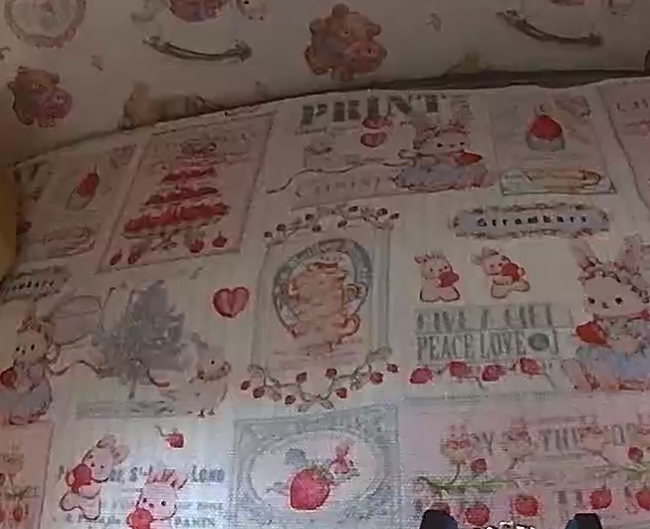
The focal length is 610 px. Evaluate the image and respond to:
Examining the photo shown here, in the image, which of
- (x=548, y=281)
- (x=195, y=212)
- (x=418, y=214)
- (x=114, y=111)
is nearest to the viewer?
(x=548, y=281)

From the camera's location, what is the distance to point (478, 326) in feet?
0.490

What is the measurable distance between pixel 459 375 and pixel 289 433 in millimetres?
44

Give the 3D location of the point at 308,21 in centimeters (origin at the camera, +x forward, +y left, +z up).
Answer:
(21.4, 1.1, 8.9)

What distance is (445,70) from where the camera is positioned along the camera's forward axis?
22.7cm

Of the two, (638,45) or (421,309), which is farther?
(638,45)

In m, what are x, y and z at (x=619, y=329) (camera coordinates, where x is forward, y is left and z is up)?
(0.140, -0.074, -0.015)

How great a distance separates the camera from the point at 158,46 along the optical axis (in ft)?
0.734

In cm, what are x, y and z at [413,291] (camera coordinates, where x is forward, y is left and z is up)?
(16.1, -2.3, -0.7)

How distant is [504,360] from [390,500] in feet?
0.145

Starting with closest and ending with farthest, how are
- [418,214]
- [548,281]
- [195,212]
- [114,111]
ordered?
[548,281] < [418,214] < [195,212] < [114,111]

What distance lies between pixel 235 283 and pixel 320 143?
0.210 feet

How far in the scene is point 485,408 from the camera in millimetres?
136

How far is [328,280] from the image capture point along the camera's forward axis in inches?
6.69

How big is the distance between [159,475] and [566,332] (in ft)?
0.361

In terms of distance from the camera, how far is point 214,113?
0.243m

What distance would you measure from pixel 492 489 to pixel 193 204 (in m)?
0.137

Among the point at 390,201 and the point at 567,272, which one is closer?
the point at 567,272

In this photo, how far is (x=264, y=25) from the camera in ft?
0.710

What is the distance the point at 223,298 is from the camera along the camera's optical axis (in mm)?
176

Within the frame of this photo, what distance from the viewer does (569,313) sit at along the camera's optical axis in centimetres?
14.6

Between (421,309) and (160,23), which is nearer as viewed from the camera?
(421,309)

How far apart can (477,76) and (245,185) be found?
0.318 feet
